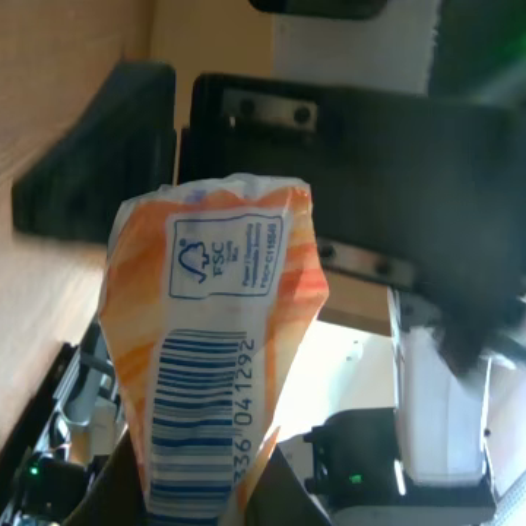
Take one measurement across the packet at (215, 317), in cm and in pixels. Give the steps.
Real size ≈ 4.5 cm
Edges: (191, 183), (249, 496)
Size in pixels = √((249 - 191)² + (496 - 183)²) = 318 px
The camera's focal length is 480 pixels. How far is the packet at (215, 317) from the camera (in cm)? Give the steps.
Distance from the camera = focal length · real size / size in pixels = 480 · 4.5 / 318 = 6.8 cm
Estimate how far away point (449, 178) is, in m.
0.135
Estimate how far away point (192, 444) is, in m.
0.067
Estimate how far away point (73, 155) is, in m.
0.121
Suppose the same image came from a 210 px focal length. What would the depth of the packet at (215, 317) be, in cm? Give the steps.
Distance from the camera = focal length · real size / size in pixels = 210 · 4.5 / 318 = 3.0 cm
